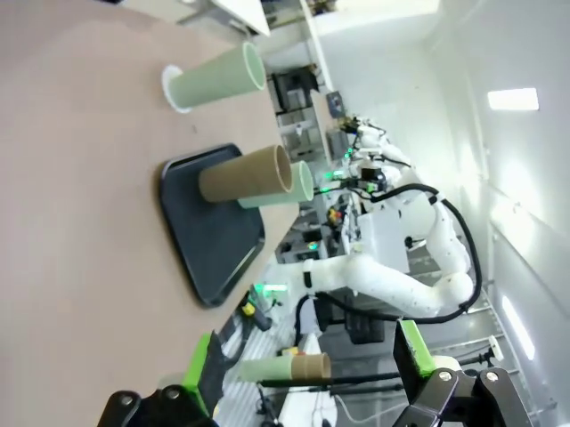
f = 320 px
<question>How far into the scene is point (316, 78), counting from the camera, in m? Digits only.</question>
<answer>3.54</answer>
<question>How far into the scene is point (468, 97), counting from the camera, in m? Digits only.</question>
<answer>3.48</answer>
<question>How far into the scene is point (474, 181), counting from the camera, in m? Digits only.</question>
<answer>4.00</answer>
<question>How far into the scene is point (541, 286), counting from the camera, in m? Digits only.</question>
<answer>2.51</answer>
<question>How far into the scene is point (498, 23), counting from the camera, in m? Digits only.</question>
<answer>2.19</answer>
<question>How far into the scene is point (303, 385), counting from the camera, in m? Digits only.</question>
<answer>0.77</answer>
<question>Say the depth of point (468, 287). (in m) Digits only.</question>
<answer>0.91</answer>
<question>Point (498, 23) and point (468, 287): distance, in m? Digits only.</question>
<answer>2.83</answer>
